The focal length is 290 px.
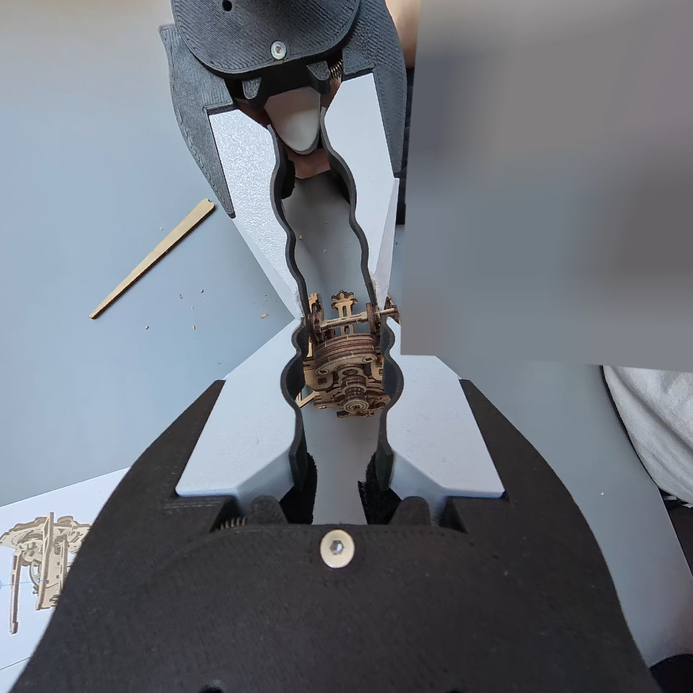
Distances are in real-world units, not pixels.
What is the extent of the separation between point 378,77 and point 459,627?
171 mm

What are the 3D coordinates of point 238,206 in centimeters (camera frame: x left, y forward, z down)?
(4.9, 13.2, -6.3)

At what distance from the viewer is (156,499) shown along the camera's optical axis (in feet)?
0.202

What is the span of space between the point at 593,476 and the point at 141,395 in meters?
0.329

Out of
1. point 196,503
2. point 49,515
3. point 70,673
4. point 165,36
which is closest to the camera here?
point 70,673

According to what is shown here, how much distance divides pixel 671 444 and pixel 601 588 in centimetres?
24.7

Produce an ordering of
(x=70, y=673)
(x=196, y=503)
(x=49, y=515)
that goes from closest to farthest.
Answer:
1. (x=70, y=673)
2. (x=196, y=503)
3. (x=49, y=515)

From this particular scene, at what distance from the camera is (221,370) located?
0.185m

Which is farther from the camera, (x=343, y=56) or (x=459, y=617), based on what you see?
(x=343, y=56)

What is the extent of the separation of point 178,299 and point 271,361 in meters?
0.122

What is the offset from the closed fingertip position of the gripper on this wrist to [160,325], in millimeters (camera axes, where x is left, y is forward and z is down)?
(116, 29, 1)

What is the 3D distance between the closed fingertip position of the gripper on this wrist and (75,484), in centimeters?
17.2

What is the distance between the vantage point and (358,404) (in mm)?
148

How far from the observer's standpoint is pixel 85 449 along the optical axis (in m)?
0.162

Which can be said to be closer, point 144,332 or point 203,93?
point 203,93

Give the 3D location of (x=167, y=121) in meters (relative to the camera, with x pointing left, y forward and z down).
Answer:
(0.126, 0.205, -0.159)

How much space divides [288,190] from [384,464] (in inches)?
6.81

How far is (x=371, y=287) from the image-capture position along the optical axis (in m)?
0.147

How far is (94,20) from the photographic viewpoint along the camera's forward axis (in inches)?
8.12

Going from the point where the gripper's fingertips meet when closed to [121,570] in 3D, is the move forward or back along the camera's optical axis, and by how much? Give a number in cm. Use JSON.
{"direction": "back", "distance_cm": 10.2}

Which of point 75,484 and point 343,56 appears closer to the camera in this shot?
point 343,56

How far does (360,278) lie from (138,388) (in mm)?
160

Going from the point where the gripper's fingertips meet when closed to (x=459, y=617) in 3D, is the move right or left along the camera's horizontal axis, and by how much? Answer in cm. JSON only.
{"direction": "right", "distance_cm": 1.7}

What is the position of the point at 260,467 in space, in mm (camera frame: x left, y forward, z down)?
(20, 68, 28)

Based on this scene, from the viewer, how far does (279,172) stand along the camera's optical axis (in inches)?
5.23

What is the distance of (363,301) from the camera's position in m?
0.213

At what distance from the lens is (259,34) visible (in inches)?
4.42
